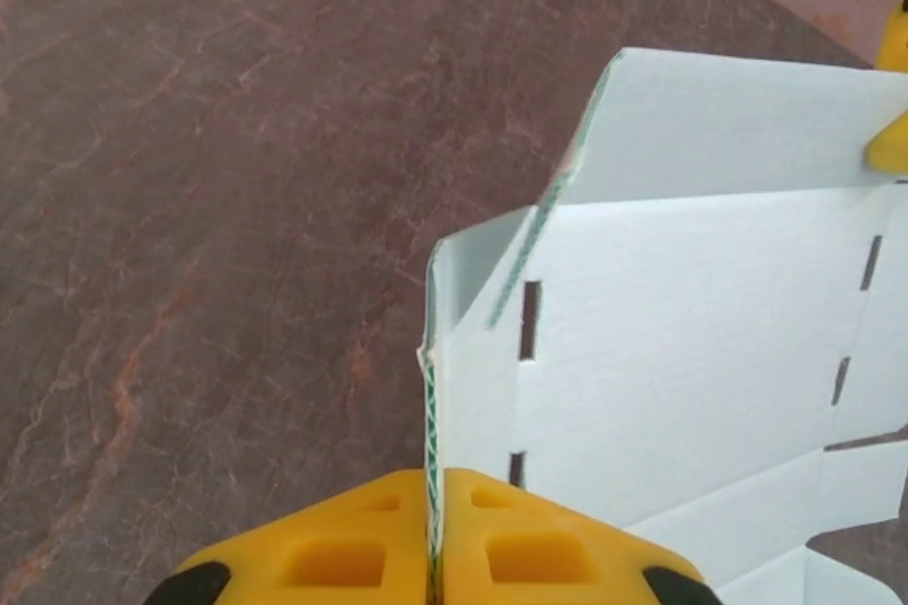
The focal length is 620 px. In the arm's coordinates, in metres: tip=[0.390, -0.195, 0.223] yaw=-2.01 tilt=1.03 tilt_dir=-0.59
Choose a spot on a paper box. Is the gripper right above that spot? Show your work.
Paper box: pixel (665, 341)
Where the gripper would land: (323, 598)
Error right in the image ≈ 0.075 m
Error up in the image ≈ 0.052 m
Image right, in the arm's axes = (cos(yaw), sin(yaw)) = (cos(-2.01), sin(-2.01)) = (-0.425, -0.905)
Image up, in the arm's axes = (-sin(yaw), cos(yaw)) = (0.905, -0.425)
Move = error right × image right + error up × image up = 0.075 × (-0.425, -0.905) + 0.052 × (0.905, -0.425) = (0.015, -0.090) m
New position = tip + move = (0.390, -0.195) + (0.015, -0.090) = (0.405, -0.285) m
Length of the move = √(0.015² + (-0.090)²) = 0.091 m
Lined up (within 0.02 m)? 0.091 ≥ 0.02, so no
